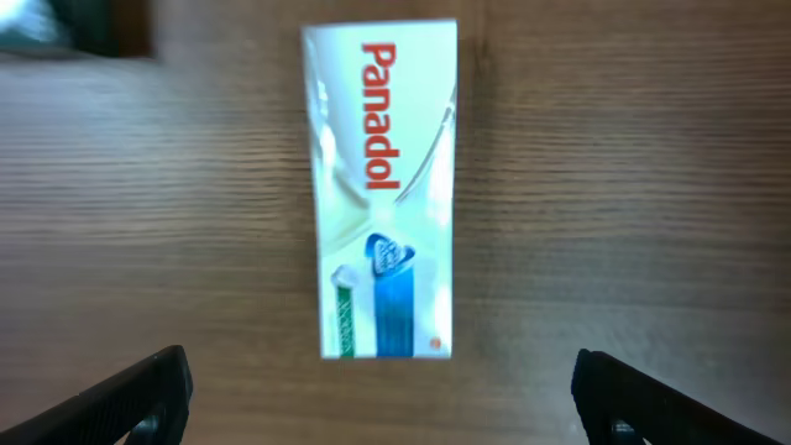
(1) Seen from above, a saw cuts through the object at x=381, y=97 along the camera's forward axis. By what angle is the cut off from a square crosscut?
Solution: 89°
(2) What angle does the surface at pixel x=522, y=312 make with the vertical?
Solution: 90°
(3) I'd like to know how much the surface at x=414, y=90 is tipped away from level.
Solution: 3°
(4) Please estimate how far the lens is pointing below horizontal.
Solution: 77°
